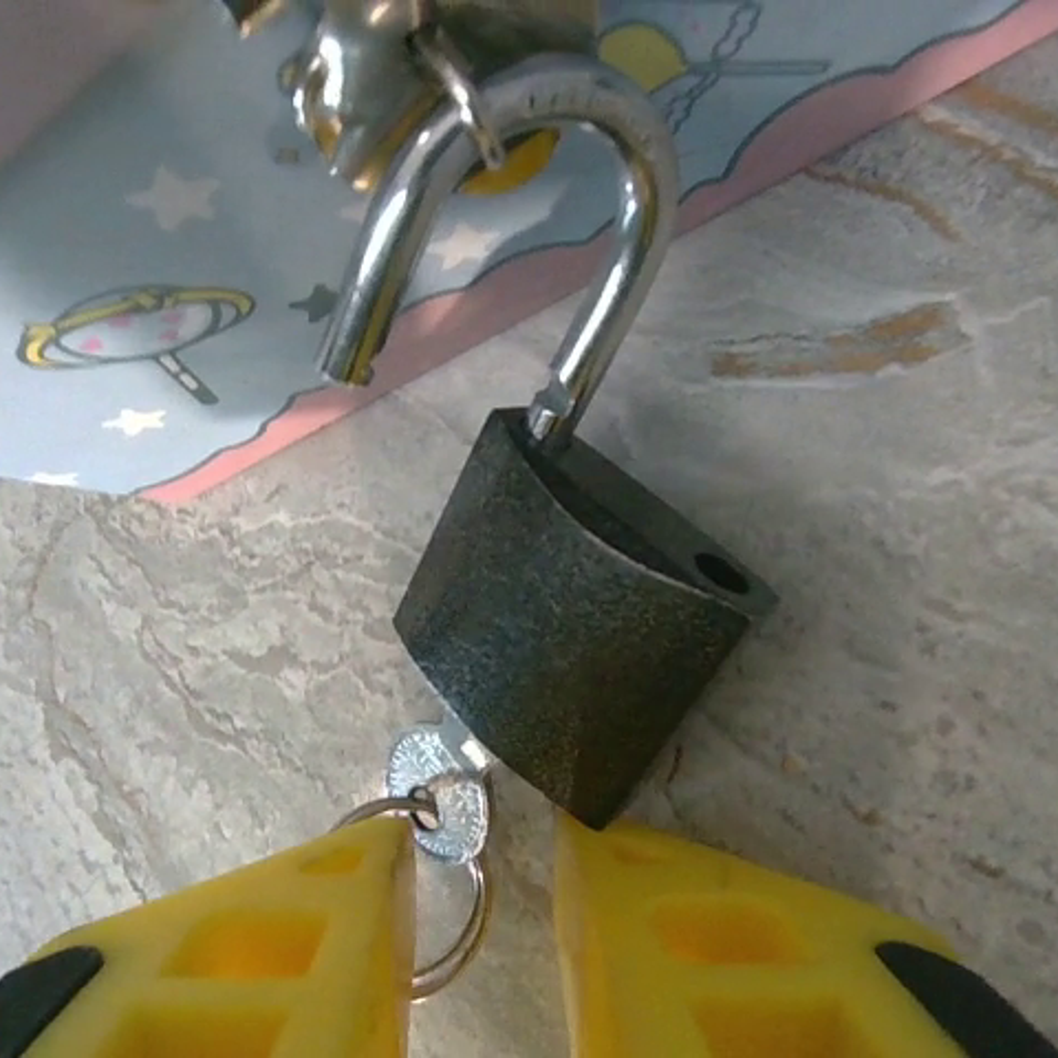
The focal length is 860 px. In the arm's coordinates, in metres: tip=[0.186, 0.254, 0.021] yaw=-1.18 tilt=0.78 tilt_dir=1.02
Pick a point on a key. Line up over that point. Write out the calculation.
Key: pixel (446, 803)
Where the gripper would land: (519, 844)
Offset right in the picture ≈ -0.008 m
Offset up in the picture ≈ 0.004 m
Picture right, in the arm's axes = (cos(yaw), sin(yaw)) = (cos(-1.18), sin(-1.18)) = (0.381, -0.925)
Picture up, in the arm's axes = (-sin(yaw), cos(yaw)) = (0.925, 0.381)
Move = offset right × picture right + offset up × picture up = -0.008 × (0.381, -0.925) + 0.004 × (0.925, 0.381) = (0.001, 0.009) m
Goal = tip + move = (0.186, 0.254) + (0.001, 0.009) = (0.187, 0.263) m
Length of the move = √(0.001² + 0.009²) = 0.009 m
Already lined up (within 0.02 m)? 0.009 < 0.02, so yes
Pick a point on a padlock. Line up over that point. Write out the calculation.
Padlock: pixel (578, 629)
Where the gripper would land: (519, 844)
Offset right in the picture ≈ 0.019 m
Offset up in the picture ≈ 0.023 m
Picture right, in the arm's axes = (cos(yaw), sin(yaw)) = (cos(-1.18), sin(-1.18)) = (0.381, -0.925)
Picture up, in the arm's axes = (-sin(yaw), cos(yaw)) = (0.925, 0.381)
Move = offset right × picture right + offset up × picture up = 0.019 × (0.381, -0.925) + 0.023 × (0.925, 0.381) = (0.029, -0.009) m
Goal = tip + move = (0.186, 0.254) + (0.029, -0.009) = (0.215, 0.245) m
Length of the move = √(0.029² + (-0.009)²) = 0.030 m
Already lined up (within 0.02 m)? 0.030 ≥ 0.02, so no
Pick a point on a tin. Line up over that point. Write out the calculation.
Tin: pixel (106, 309)
Where the gripper would land: (519, 844)
Offset right in the picture ≈ -0.020 m
Offset up in the picture ≈ 0.055 m
Picture right, in the arm's axes = (cos(yaw), sin(yaw)) = (cos(-1.18), sin(-1.18)) = (0.381, -0.925)
Picture up, in the arm's axes = (-sin(yaw), cos(yaw)) = (0.925, 0.381)
Move = offset right × picture right + offset up × picture up = -0.020 × (0.381, -0.925) + 0.055 × (0.925, 0.381) = (0.043, 0.039) m
Goal = tip + move = (0.186, 0.254) + (0.043, 0.039) = (0.229, 0.293) m
Length of the move = √(0.043² + 0.039²) = 0.058 m
Already lined up (within 0.02 m)? 0.058 ≥ 0.02, so no
